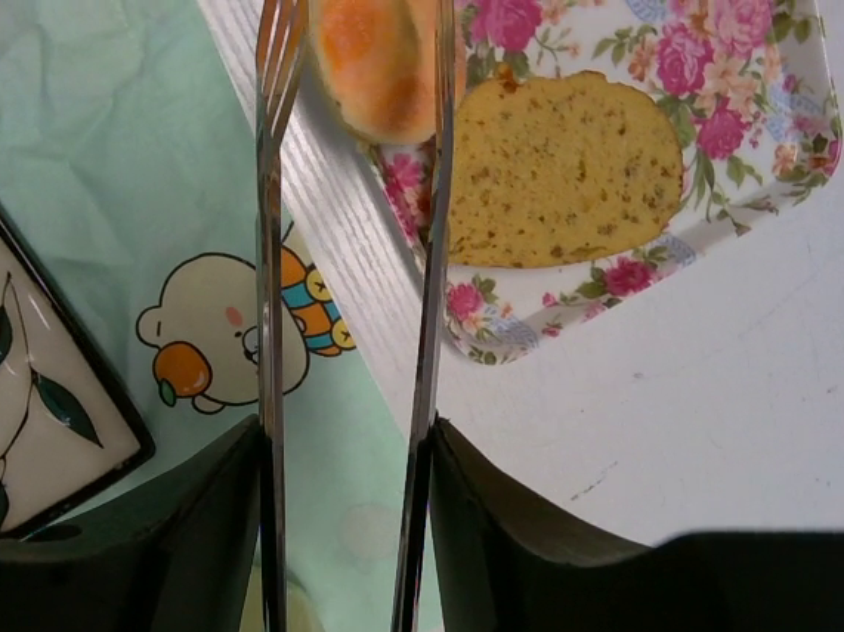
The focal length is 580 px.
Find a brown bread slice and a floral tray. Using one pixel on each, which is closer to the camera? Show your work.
Brown bread slice: at (562, 170), depth ≈ 23.8 cm
Floral tray: at (770, 90), depth ≈ 27.4 cm
Depths: 23.8 < 27.4
Closer: brown bread slice
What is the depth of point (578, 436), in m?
0.306
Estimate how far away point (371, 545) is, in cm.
29.7
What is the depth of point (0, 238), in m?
0.211
